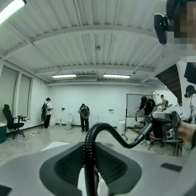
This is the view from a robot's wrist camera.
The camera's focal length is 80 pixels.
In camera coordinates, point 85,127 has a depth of 3.04 m.
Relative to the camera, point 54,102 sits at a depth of 4.09 m.
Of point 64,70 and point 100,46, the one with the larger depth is point 64,70.
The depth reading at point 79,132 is 3.03 m.
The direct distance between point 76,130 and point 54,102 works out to 2.16 m.
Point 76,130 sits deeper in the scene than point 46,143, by 1.61 m.
